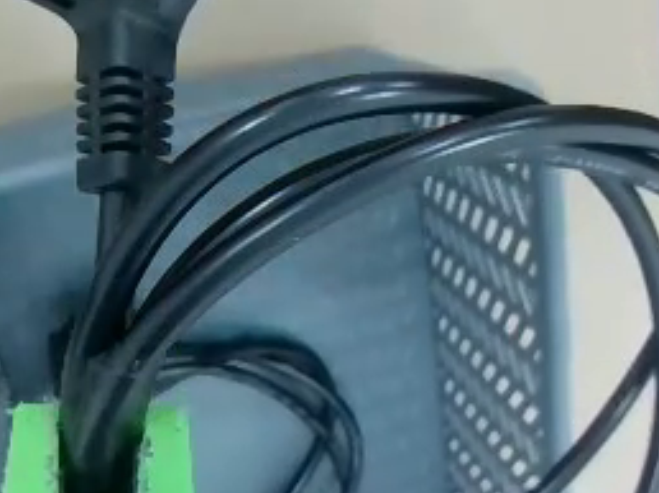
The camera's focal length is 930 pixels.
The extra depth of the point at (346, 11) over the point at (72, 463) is 0.257 m.
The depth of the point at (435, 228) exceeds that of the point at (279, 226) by 0.281 m.
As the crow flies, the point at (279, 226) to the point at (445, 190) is 0.263 m.
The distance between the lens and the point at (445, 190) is 0.388 m.
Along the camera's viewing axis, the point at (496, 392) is 0.384 m out.
